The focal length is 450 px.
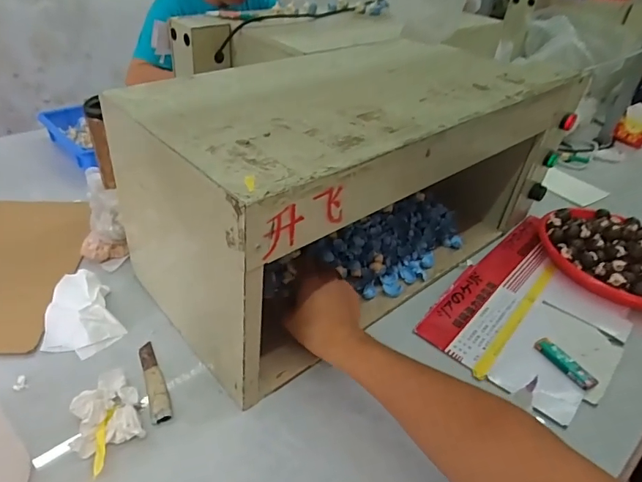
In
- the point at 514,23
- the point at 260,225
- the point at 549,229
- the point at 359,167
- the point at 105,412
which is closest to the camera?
the point at 260,225

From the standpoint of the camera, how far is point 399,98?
1.868 ft

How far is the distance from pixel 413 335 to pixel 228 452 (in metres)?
0.287

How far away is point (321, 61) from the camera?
2.204 ft

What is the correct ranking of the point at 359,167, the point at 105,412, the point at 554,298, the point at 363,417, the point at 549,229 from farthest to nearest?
1. the point at 549,229
2. the point at 554,298
3. the point at 363,417
4. the point at 105,412
5. the point at 359,167

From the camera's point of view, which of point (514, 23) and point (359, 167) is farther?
point (514, 23)

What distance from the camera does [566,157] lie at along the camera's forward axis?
1100 mm

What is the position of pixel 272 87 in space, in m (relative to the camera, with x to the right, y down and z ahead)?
(-0.062, -0.193, 0.568)

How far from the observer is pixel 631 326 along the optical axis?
65.4cm

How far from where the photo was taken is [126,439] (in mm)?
462

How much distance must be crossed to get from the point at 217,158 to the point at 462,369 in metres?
0.405

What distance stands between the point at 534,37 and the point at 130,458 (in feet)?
4.588

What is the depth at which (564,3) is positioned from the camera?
1366mm

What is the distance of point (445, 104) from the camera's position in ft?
1.826

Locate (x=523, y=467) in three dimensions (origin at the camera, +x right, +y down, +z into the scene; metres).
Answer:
(0.157, 0.176, 0.364)

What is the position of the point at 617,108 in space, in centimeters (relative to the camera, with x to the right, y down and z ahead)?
(74.1, -33.4, 119.2)

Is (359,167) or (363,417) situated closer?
(359,167)

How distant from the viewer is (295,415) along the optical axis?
523 mm

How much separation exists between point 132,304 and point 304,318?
0.849 ft

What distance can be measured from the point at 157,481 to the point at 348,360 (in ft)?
0.742

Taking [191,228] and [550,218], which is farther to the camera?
[550,218]

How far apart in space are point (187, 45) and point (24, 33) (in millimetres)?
1493

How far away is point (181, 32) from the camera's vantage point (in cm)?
78.9
